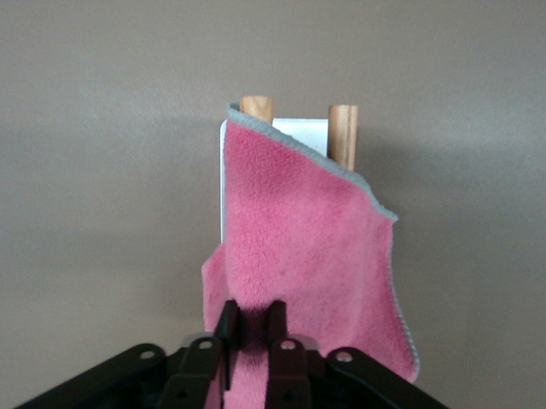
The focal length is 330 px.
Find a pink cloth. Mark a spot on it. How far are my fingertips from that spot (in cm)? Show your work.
Where the fingertips would meet: at (255, 332), depth: about 16.4 cm
Pink cloth: at (308, 243), depth: about 15.3 cm
Ahead = object depth - fingertip depth = 15.3 - 16.4 = -1.1 cm
Right of the fingertips: about 2.5 cm
Down from the fingertips: about -4.6 cm
Straight-line distance = sqrt(ahead^2 + right^2 + down^2) = sqrt((-1.1)^2 + 2.5^2 + (-4.6)^2) = 5.3 cm
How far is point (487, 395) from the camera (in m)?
0.310
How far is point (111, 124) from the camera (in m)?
0.267
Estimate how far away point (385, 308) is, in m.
0.204
